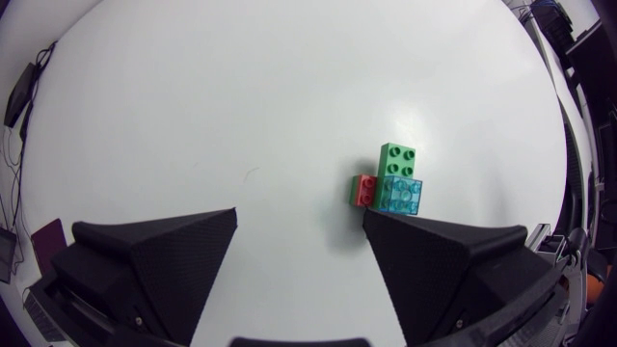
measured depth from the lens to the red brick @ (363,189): 21 centimetres.
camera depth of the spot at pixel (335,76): 25 centimetres.
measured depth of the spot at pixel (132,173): 22 centimetres.
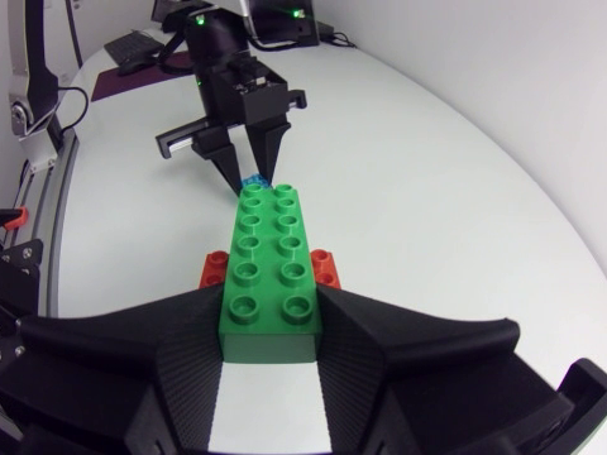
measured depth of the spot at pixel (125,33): 189 centimetres.
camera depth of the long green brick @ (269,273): 11 centimetres.
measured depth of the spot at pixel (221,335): 8 centimetres.
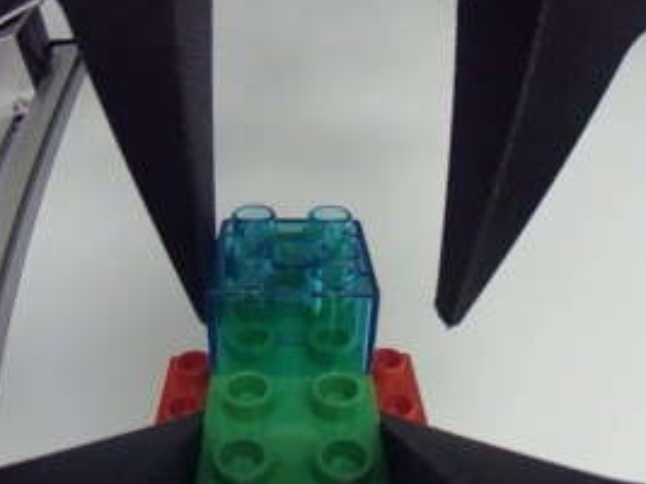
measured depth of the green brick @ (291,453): 9 centimetres.
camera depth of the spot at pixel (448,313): 12 centimetres.
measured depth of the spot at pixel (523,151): 9 centimetres.
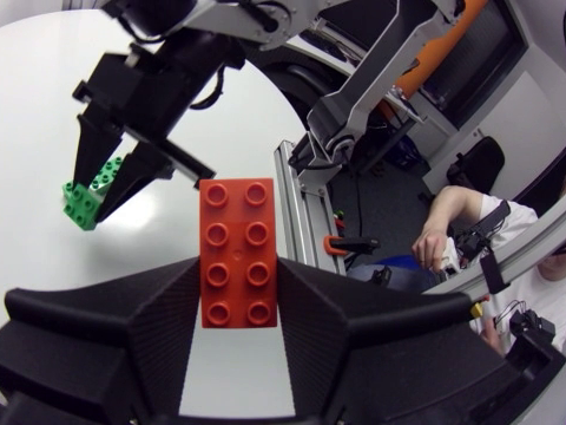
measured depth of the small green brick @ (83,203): 19 centimetres.
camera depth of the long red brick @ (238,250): 11 centimetres.
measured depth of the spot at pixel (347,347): 4 centimetres.
